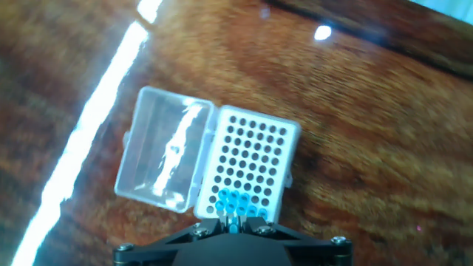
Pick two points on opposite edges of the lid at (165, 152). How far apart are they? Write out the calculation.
Physical size ≈ 13.5 cm
Endpoints: (152, 204), (181, 95)
Apparent size = √((181 - 152)² + (204 - 95)²) = 113 px
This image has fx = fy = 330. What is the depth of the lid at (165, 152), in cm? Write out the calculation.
Depth = focal length × physical size / apparent size = 330 × 13.5 / 113 = 39.4 cm
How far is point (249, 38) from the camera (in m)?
0.402
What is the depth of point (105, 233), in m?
0.404
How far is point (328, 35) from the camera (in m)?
0.395
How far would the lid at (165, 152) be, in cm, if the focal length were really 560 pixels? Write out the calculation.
Depth = focal length × physical size / apparent size = 560 × 13.5 / 113 = 66.9 cm
